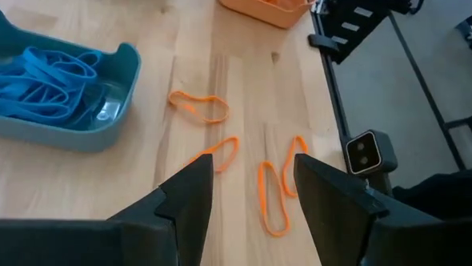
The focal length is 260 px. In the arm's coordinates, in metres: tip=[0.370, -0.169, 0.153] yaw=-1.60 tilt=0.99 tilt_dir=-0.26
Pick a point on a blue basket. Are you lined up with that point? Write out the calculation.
Blue basket: pixel (1, 42)
Where the gripper would land if lowered straight down: (183, 238)
Error right in the picture: about -0.196 m
Error up in the picture: about 0.154 m
Picture right, in the arm's axes = (cos(yaw), sin(yaw)) = (cos(-1.60), sin(-1.60)) = (-0.029, -1.000)
Picture up, in the arm's axes = (-sin(yaw), cos(yaw)) = (1.000, -0.029)
Move = error right * picture right + error up * picture up = -0.196 * (-0.029, -1.000) + 0.154 * (1.000, -0.029) = (0.160, 0.192) m
Goal = tip + move = (0.370, -0.169) + (0.160, 0.192) = (0.530, 0.023) m
Distance to move = sqrt(0.160^2 + 0.192^2) = 0.250 m
Lined up (within 0.02 m)? 0.250 >= 0.02, so no
